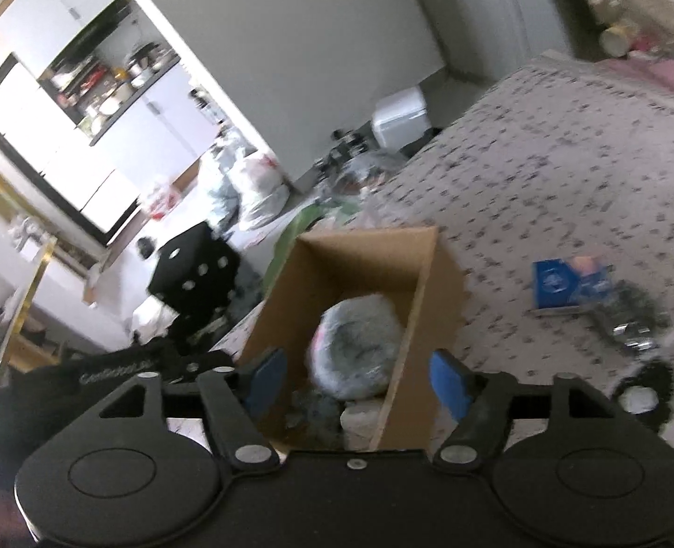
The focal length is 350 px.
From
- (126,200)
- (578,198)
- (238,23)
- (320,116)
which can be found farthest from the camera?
(126,200)

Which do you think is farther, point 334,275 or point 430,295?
point 334,275

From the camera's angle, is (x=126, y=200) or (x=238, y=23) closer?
(x=238, y=23)

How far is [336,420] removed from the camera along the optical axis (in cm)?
28.6

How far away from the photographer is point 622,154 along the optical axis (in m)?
0.286

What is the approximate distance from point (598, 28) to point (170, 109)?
7.644ft

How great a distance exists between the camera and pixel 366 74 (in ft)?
4.124

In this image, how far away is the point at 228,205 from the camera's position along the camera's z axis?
152.1cm

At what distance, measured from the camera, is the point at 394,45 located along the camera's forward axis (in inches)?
48.28

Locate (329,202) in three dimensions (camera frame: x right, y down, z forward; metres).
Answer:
(-0.024, -0.238, 1.148)

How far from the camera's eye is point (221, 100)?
116.2 cm

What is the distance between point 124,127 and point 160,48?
2.074 ft

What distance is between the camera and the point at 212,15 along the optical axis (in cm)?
87.9

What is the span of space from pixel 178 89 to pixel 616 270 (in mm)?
2438

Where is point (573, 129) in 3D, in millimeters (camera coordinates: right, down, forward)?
(297, -184, 340)

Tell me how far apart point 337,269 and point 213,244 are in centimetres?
96.9

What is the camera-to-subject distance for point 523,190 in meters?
0.347

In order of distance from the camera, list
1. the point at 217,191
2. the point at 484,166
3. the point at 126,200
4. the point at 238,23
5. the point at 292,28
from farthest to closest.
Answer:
the point at 126,200 → the point at 217,191 → the point at 292,28 → the point at 238,23 → the point at 484,166

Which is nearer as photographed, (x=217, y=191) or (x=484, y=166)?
(x=484, y=166)

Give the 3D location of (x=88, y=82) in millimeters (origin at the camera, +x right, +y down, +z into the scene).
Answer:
(-1864, -1387, 1792)

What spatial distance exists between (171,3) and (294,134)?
28.03 inches

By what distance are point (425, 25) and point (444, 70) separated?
0.242 metres

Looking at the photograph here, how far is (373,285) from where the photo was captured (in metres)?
0.371
